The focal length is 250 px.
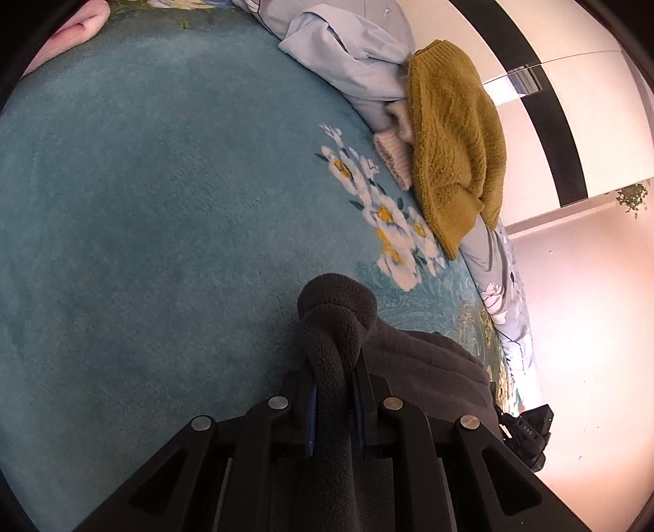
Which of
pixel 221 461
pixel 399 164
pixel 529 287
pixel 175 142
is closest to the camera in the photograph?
pixel 221 461

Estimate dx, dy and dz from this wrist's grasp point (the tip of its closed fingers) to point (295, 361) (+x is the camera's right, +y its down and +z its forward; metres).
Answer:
(-0.020, 0.008, 0.008)

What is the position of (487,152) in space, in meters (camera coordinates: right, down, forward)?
(0.281, -0.242, 0.341)

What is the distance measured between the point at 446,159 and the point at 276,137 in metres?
0.235

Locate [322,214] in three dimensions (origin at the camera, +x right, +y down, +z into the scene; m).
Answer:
(-0.006, -0.057, 0.190)

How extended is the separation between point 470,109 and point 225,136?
0.324 m

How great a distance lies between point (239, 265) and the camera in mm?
131

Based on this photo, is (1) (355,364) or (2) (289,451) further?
(1) (355,364)

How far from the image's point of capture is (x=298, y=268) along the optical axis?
0.159 m

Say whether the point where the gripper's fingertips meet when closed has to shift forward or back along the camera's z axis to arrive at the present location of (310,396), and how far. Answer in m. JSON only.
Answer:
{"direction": "back", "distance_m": 0.047}

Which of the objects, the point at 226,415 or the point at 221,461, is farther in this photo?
the point at 226,415

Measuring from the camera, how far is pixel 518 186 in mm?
1326

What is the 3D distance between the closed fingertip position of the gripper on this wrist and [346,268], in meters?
0.080

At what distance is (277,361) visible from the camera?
131 millimetres

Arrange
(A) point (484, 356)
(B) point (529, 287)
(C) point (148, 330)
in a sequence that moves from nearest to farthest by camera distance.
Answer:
1. (C) point (148, 330)
2. (A) point (484, 356)
3. (B) point (529, 287)

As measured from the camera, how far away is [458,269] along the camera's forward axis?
0.384 meters

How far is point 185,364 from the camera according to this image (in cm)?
9.7

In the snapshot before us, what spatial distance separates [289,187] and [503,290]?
536 millimetres

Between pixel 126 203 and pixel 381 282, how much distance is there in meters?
0.200

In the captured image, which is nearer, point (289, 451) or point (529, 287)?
point (289, 451)

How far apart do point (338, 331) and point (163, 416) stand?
0.089 meters

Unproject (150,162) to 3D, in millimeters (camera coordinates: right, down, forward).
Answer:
(-101, -70, 101)

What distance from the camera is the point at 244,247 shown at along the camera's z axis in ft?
0.444

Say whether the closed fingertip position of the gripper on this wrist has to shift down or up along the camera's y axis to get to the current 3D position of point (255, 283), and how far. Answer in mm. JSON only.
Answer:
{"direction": "up", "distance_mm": 37}

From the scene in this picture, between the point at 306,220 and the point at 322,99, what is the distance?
7.41 inches

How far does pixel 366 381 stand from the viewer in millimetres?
91

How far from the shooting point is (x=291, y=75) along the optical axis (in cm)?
21.3
